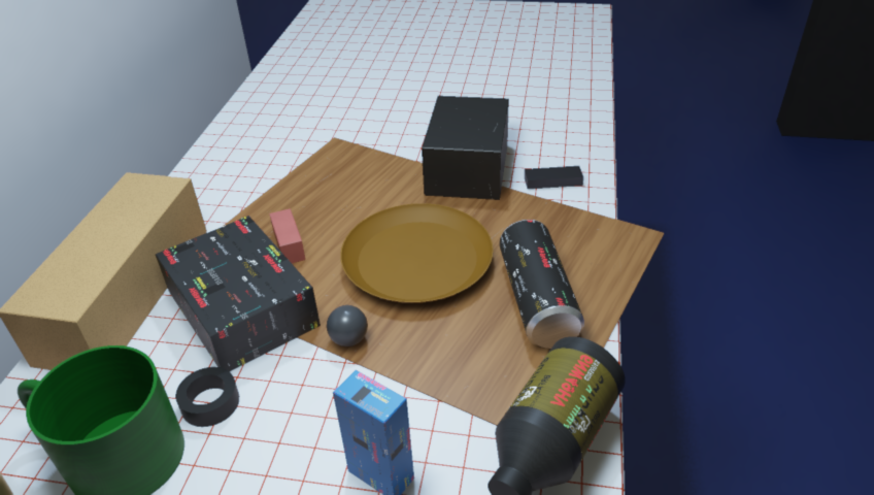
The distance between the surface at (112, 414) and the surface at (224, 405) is 97 mm.
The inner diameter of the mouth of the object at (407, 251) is 157 mm.
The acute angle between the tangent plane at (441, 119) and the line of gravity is 90°.
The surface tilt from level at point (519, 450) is 37°.
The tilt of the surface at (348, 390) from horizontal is 0°.
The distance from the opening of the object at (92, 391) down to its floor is 79 mm.
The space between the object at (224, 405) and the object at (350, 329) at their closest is 91 mm.
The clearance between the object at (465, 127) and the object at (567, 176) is 25 mm.
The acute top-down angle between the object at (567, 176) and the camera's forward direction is 88°.
